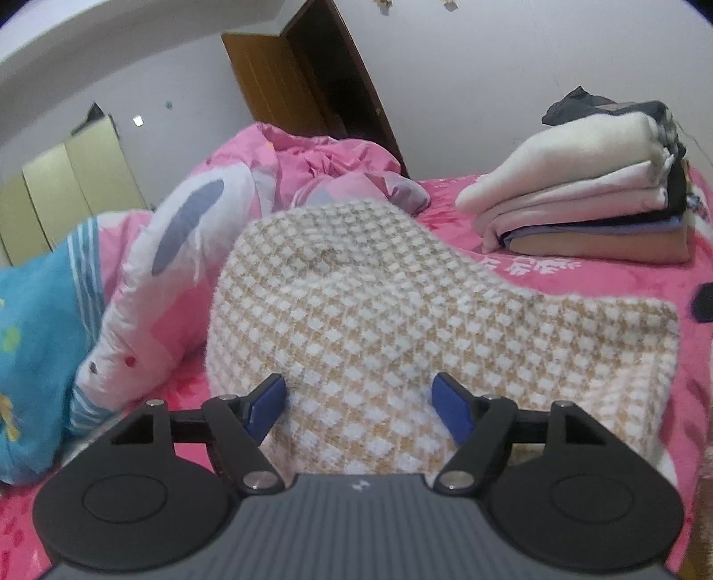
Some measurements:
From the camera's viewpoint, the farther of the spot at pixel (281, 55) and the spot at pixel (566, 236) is the spot at pixel (281, 55).
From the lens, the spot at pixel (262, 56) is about 209 centimetres away.
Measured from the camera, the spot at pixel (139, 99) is 183 centimetres away.
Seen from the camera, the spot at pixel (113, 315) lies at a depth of 42 centimetres.
